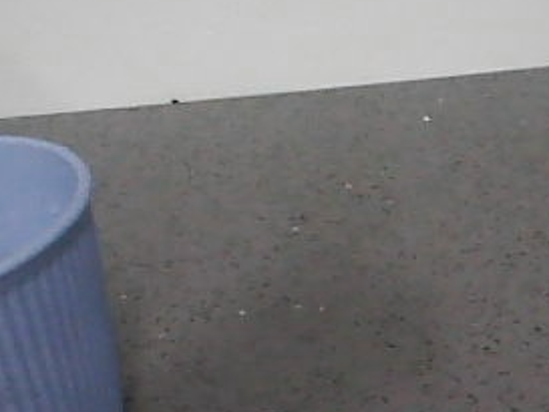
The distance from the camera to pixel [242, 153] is 48.1 cm.
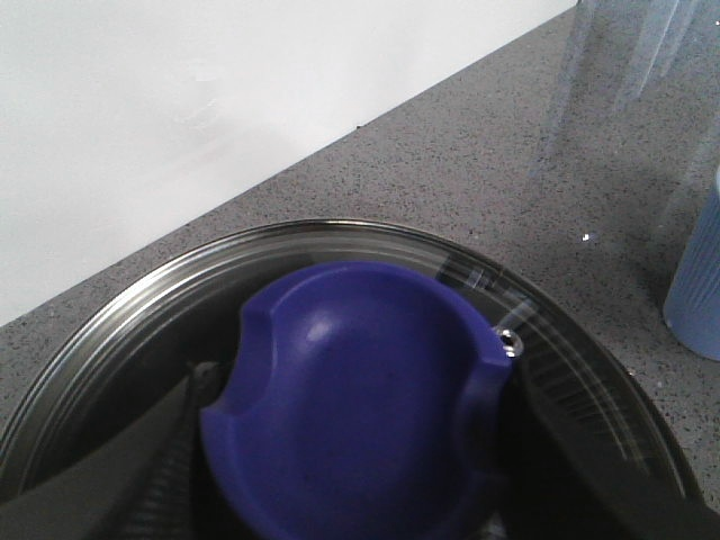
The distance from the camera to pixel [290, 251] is 19.9 cm.
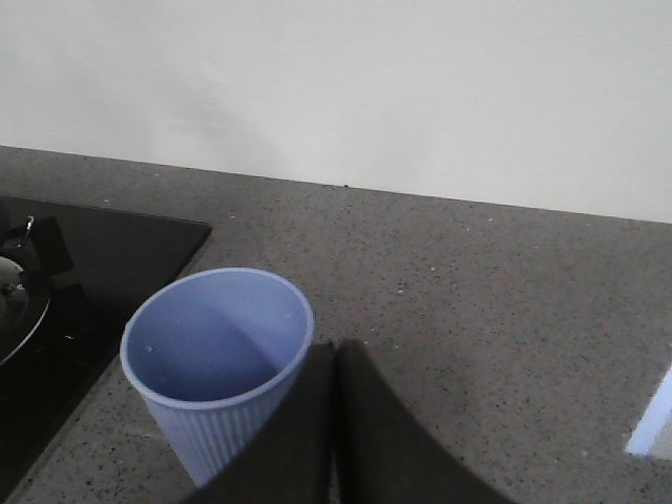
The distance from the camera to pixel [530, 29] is 40.3 cm.
